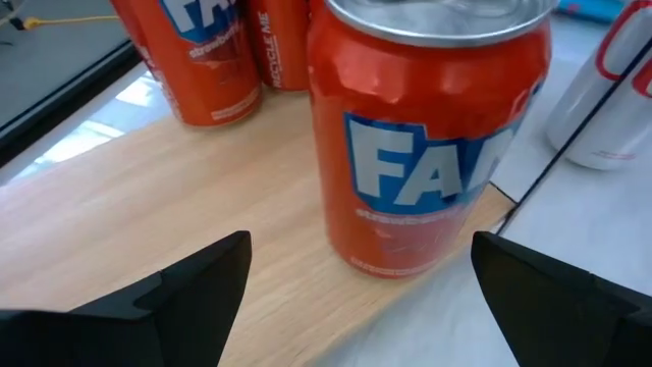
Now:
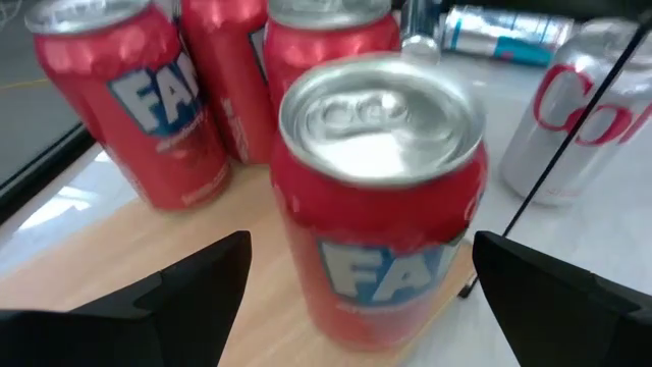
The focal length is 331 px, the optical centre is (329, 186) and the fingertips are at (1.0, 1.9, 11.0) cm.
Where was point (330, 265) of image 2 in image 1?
[355, 149]
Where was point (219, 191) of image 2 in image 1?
[249, 113]
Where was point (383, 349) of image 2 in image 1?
[395, 276]
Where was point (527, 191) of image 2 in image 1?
[561, 145]
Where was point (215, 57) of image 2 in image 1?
out of view
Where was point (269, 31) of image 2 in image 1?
out of view
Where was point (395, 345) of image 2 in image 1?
[408, 271]
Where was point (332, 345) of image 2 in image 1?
[344, 265]
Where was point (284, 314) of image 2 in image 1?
[302, 232]
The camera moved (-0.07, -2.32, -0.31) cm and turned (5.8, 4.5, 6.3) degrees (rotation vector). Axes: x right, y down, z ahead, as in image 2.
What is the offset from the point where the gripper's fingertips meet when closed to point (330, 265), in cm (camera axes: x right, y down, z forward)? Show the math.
In image 1: (355, 149)
Lens distortion: small
With the camera's turn undone = (355, 149) rotated by (-5.8, -4.5, -6.3) degrees = (327, 181)
Disparity in y = 181 − 265 = -84 px
Pixels from centre = 181 − 186 = -5 px
Depth = (focal length × move down − pixels from centre × move ahead) / disparity = (331 × (-2.32) − (-5) × (-0.31)) / (-84) = (-767.92 − 1.55) / (-84) = -769.47 / (-84) = 9.2 cm
Right of the camera = (x − centre x) × depth / focal length = (330 − 329) × 9.2 / 331 = 0.0 cm
Down from the camera = (y − centre y) × depth / focal length = (265 − 186) × 9.2 / 331 = 2.2 cm
From the fingertips = (right, down, depth) − fingertips = (0.0, 2.2, 9.2) − (1.0, 1.9, 11.0) = (-1.0, 0.3, -1.8) cm
Between the fingers? yes
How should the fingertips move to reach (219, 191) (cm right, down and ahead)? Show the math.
In image 1: (249, 113)
Lens distortion: small
With the camera's turn undone = (249, 113) rotated by (-5.8, -4.5, -6.3) degrees = (217, 157)
Disparity in y = 157 − 191 = -34 px
Pixels from centre = 157 − 186 = -29 px
Depth = (focal length × move down − pixels from centre × move ahead) / disparity = (331 × (-2.32) − (-29) × (-0.31)) / (-34) = (-767.92 − 8.99) / (-34) = -776.91 / (-34) = 22.9 cm
Right of the camera = (x − centre x) × depth / focal length = (219 − 329) × 22.9 / 331 = -7.6 cm
Down from the camera = (y − centre y) × depth / focal length = (191 − 186) × 22.9 / 331 = 0.3 cm
From the fingertips = (right, down, depth) − fingertips = (-7.6, 0.3, 22.9) − (1.0, 1.9, 11.0) = (-8.6, -1.6, 11.9) cm
Between the fingers? no
